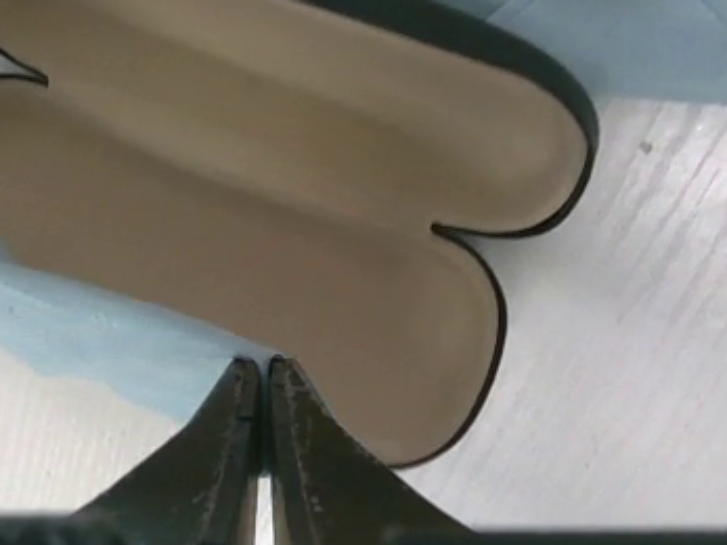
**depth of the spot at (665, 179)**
about 193 millimeters

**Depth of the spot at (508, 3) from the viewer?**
about 188 millimeters

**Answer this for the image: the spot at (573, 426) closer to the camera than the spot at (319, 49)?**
no

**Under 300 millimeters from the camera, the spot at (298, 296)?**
yes

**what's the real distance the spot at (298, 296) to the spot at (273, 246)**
about 15 millimeters

